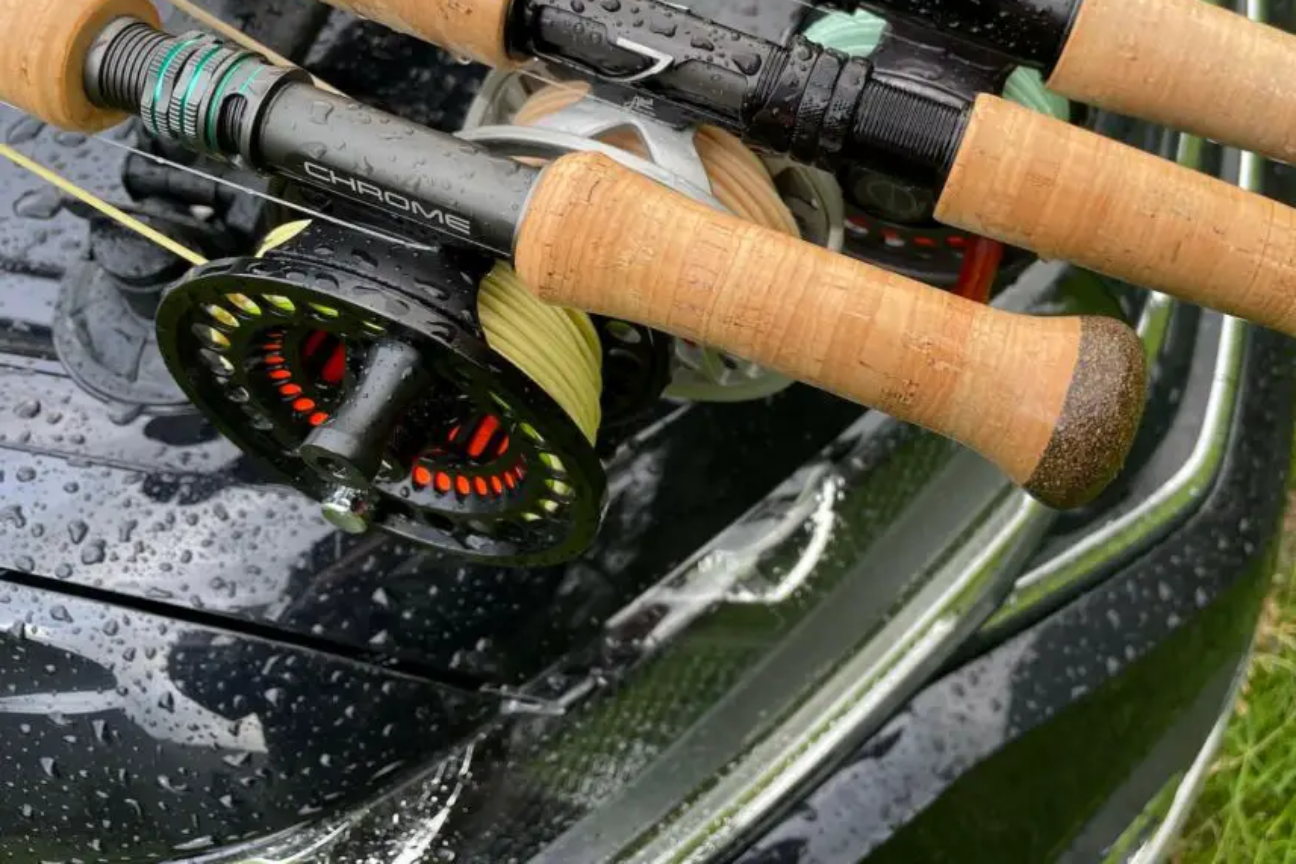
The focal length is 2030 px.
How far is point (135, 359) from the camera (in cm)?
52.2
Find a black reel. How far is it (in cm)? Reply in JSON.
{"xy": [383, 397], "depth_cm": 43.0}
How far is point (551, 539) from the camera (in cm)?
48.8
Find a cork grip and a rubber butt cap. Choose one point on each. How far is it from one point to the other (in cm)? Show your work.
Cork grip: pixel (842, 327), depth ≈ 40.7 cm
Rubber butt cap: pixel (1093, 416), depth ≈ 40.0 cm
Difference in the image plane ≈ 5.2 cm
Depth difference = 40.7 - 40.0 = 0.7 cm
Straight-line distance = √(difference in the image plane² + depth difference²) = √(5.2² + 0.7²) = 5.2 cm
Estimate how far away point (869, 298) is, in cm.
40.7
